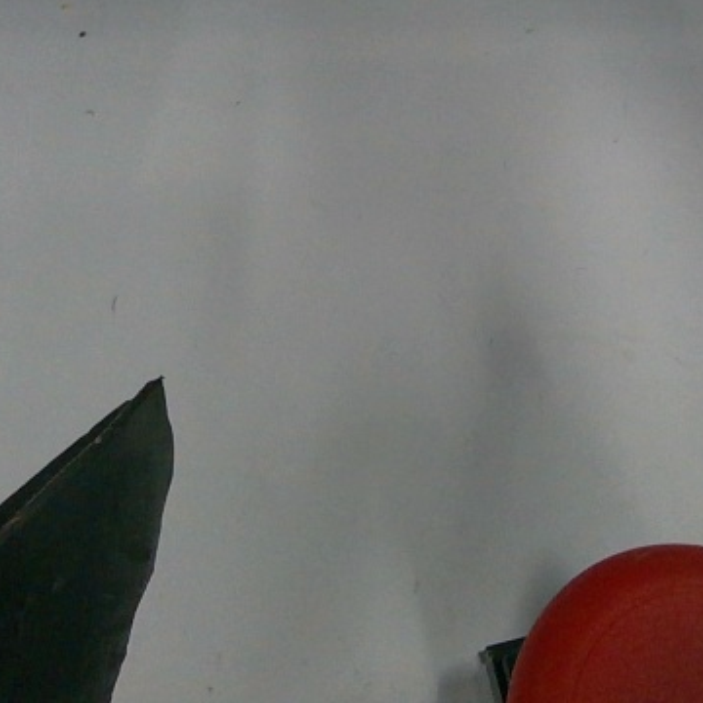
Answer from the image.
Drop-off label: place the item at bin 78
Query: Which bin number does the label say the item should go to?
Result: The label says bin 78.
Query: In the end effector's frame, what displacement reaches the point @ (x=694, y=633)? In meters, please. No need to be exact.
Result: 0.02 m right, 0.01 m down, 0.02 m back
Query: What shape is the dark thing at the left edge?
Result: It is a wedge that tapers to a point.
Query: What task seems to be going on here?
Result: Possibly reaching for an object
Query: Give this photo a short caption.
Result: Red round object on a pale surface
